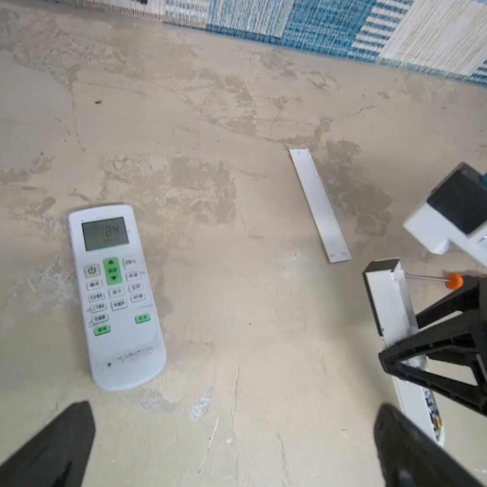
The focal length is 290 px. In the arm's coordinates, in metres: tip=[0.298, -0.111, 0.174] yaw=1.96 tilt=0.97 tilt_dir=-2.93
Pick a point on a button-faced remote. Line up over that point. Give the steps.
Button-faced remote: at (115, 293)
Where the gripper would land: (176, 419)
Gap right in the picture ~ -0.057 m
Gap up in the picture ~ 0.084 m
Picture right, in the arm's axes = (cos(yaw), sin(yaw)) = (cos(1.96), sin(1.96)) = (-0.379, 0.925)
Picture up, in the arm's axes = (-sin(yaw), cos(yaw)) = (-0.925, -0.379)
Move = gap right * picture right + gap up * picture up = -0.057 * (-0.379, 0.925) + 0.084 * (-0.925, -0.379) = (-0.056, -0.085) m
Target = tip + move = (0.298, -0.111) + (-0.056, -0.085) = (0.242, -0.196) m
Distance to move = sqrt((-0.056)**2 + (-0.085)**2) = 0.102 m
Lined up before moving (within 0.02 m)? 0.102 >= 0.02, so no
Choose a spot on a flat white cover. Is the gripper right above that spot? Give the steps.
Flat white cover: at (318, 206)
Where the gripper would land: (176, 419)
Gap right in the picture ~ 0.155 m
Gap up in the picture ~ 0.214 m
Picture right, in the arm's axes = (cos(yaw), sin(yaw)) = (cos(1.96), sin(1.96)) = (-0.379, 0.925)
Picture up, in the arm's axes = (-sin(yaw), cos(yaw)) = (-0.925, -0.379)
Move = gap right * picture right + gap up * picture up = 0.155 * (-0.379, 0.925) + 0.214 * (-0.925, -0.379) = (-0.257, 0.062) m
Target = tip + move = (0.298, -0.111) + (-0.257, 0.062) = (0.041, -0.049) m
Distance to move = sqrt((-0.257)**2 + 0.062**2) = 0.264 m
Lined up (within 0.02 m)? 0.264 >= 0.02, so no
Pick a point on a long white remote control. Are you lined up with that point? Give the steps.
Long white remote control: at (390, 307)
Where the gripper would land: (176, 419)
Gap right in the picture ~ 0.150 m
Gap up in the picture ~ 0.069 m
Picture right, in the arm's axes = (cos(yaw), sin(yaw)) = (cos(1.96), sin(1.96)) = (-0.379, 0.925)
Picture up, in the arm's axes = (-sin(yaw), cos(yaw)) = (-0.925, -0.379)
Move = gap right * picture right + gap up * picture up = 0.150 * (-0.379, 0.925) + 0.069 * (-0.925, -0.379) = (-0.121, 0.113) m
Target = tip + move = (0.298, -0.111) + (-0.121, 0.113) = (0.177, 0.002) m
Distance to move = sqrt((-0.121)**2 + 0.113**2) = 0.166 m
Lined up (within 0.02 m)? 0.166 >= 0.02, so no
